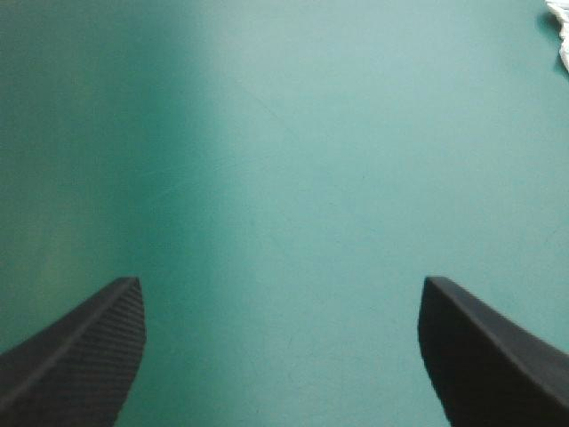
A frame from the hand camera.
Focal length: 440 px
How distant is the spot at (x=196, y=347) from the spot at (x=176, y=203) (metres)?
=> Looks like 0.135 metres.
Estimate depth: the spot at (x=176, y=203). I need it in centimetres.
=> Approximately 40.6 centimetres.
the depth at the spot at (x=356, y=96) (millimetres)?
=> It's about 512 millimetres away.
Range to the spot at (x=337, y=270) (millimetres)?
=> I'd say 374 millimetres.
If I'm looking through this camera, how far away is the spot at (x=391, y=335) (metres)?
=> 0.343 metres from the camera.
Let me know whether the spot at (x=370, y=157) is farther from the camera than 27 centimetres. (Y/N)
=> Y.
